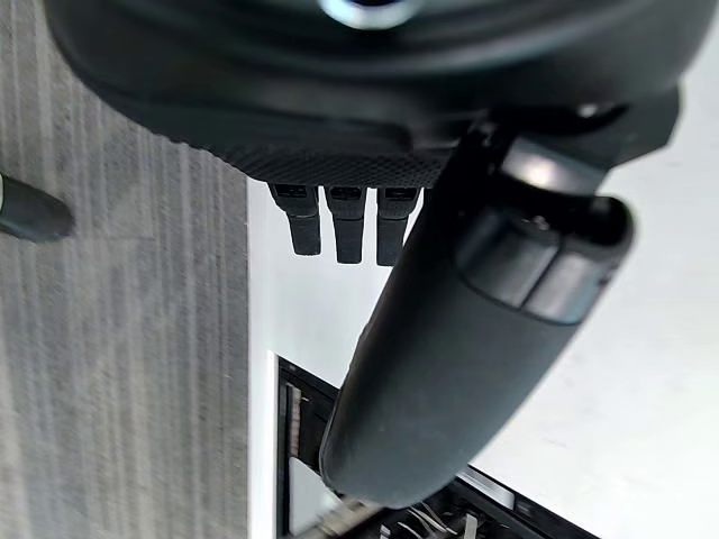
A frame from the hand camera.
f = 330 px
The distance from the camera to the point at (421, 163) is 7.6 cm.
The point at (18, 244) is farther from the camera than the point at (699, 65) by 26.5 cm.
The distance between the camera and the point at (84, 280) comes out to 48.1 cm.
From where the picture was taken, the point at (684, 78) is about 17.5 cm away.
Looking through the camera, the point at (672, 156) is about 18.3 cm away.
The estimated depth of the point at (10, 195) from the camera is 41.5 cm.
